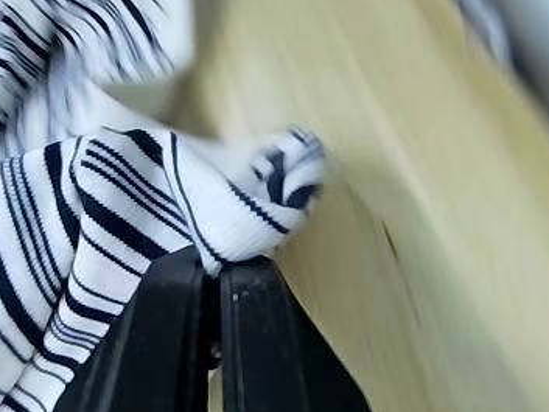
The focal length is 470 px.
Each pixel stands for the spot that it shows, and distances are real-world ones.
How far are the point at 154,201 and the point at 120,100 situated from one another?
0.07m

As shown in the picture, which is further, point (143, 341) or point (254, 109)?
point (254, 109)

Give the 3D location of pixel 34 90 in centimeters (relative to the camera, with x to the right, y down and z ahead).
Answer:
(-10.7, -5.1, 20.4)

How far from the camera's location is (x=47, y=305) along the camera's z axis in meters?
0.12

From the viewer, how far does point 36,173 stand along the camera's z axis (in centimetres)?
12.5

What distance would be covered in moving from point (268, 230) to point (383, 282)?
0.129ft

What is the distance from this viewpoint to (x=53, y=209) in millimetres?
121

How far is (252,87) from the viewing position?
16.5cm

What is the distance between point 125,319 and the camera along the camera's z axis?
0.212 ft

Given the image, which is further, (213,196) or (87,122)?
(87,122)

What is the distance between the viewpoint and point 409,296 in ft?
0.38

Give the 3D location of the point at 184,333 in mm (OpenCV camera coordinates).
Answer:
(-12, 18, 63)

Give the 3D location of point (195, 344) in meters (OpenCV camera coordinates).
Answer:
(-0.011, 0.019, 0.063)

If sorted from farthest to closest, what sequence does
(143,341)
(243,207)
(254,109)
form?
1. (254,109)
2. (243,207)
3. (143,341)

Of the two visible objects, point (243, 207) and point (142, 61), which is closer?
point (243, 207)

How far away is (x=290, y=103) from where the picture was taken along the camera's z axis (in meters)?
0.15

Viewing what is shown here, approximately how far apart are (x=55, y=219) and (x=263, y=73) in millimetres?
87

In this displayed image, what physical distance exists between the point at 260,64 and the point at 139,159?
0.07 m

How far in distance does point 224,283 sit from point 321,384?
0.075 ft

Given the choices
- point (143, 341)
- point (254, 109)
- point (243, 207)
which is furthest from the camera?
point (254, 109)

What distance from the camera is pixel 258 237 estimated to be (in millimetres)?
90

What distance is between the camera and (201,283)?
0.07 m

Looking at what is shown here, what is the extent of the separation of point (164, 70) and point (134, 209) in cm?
7.8
